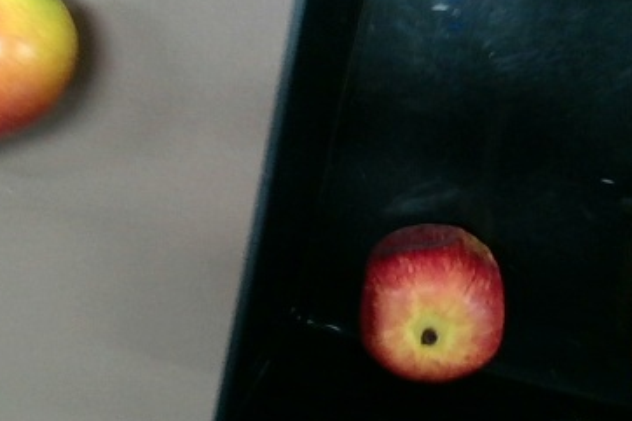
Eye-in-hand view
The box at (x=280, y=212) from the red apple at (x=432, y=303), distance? About 7.5 centimetres.
